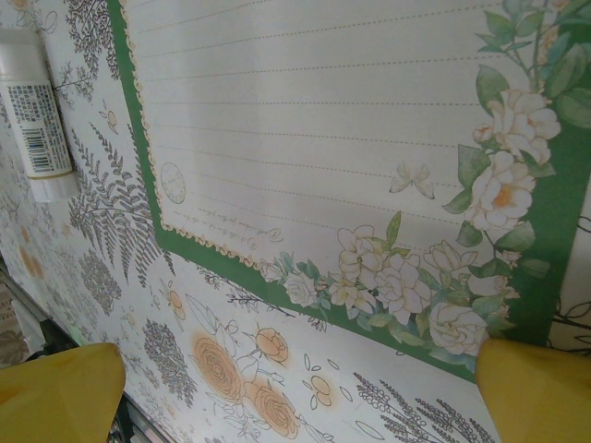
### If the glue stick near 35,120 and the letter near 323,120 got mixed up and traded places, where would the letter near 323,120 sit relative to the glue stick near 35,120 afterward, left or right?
Left

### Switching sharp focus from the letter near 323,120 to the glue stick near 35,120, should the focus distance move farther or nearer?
Farther

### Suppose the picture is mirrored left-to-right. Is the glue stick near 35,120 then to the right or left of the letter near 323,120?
Right

